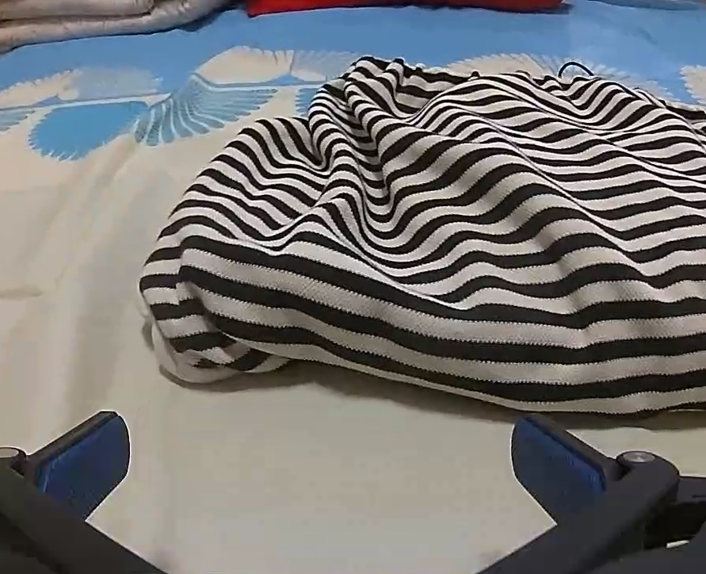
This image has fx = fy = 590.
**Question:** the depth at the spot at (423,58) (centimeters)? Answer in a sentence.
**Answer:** The spot at (423,58) lies at roughly 65.9 centimeters from the camera.

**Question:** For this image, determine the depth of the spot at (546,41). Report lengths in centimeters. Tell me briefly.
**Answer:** The spot at (546,41) sits 73.7 centimeters from the camera.

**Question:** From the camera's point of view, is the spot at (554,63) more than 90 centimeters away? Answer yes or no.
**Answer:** No.

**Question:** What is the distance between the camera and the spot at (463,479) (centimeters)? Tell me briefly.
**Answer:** The camera depth at the spot at (463,479) is 21.7 centimeters.

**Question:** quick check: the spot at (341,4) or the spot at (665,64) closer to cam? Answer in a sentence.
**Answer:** Weighing the spot at (341,4) against the spot at (665,64) for camera distance, the nearer is the spot at (665,64).

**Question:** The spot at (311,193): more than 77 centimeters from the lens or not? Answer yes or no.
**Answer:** No.

